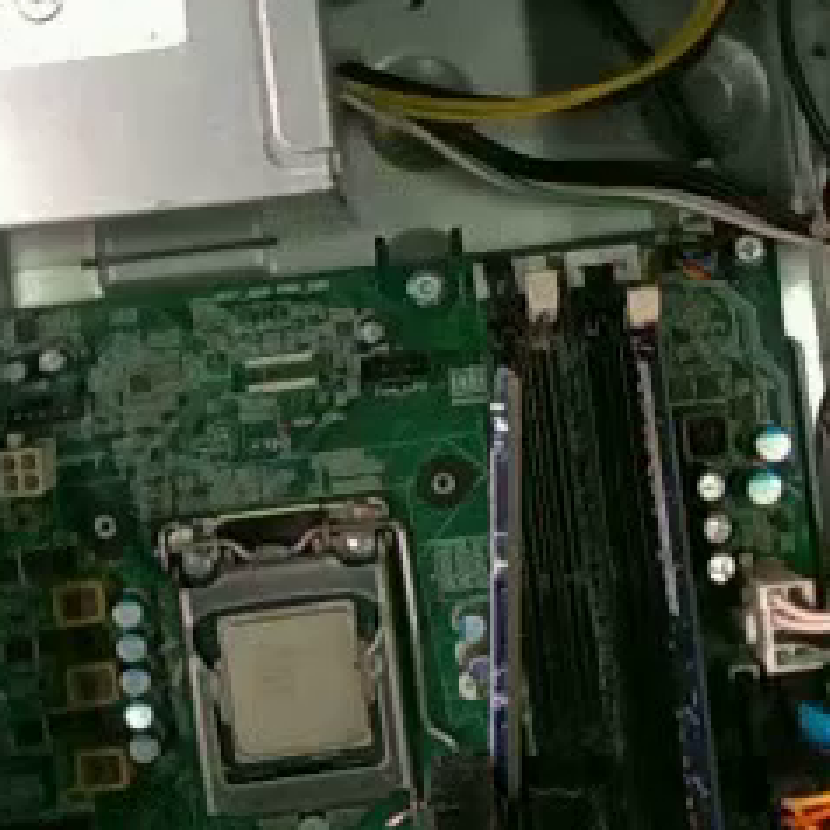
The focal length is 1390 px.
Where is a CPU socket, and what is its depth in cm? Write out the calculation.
Location: (295, 593)
Edge pixels: (279, 511), (323, 808)
Apparent size = sqrt((323 - 279)^2 + (808 - 511)^2) = 300 px
Physical size: about 6.7 cm
Depth = focal length * physical size / apparent size = 1390 * 6.7 / 300 = 31.0 cm
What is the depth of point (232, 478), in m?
0.31
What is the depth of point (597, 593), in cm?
30.6
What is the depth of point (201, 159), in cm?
19.0
